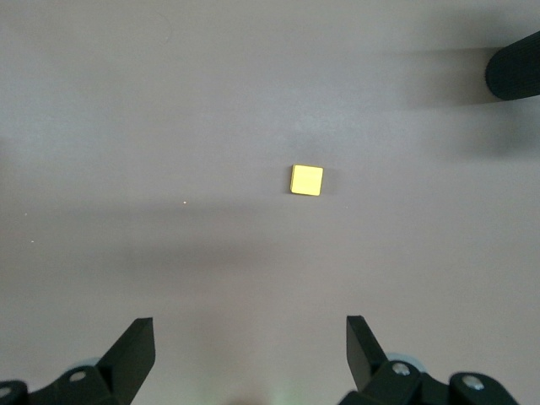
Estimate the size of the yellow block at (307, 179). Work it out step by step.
Real size ≈ 5.2 cm
Opposite edges: (291, 178), (320, 181)
Size in the image = √((320 - 291)² + (181 - 178)²) = 29 px
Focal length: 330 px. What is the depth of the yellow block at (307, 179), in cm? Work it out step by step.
Depth = focal length × real size / size in the image = 330 × 5.2 / 29 = 59.2 cm
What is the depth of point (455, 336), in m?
0.676
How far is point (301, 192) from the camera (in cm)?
58.4
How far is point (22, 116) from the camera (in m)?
0.607
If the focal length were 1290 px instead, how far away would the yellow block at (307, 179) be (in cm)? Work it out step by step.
Depth = focal length × real size / size in the image = 1290 × 5.2 / 29 = 231.3 cm
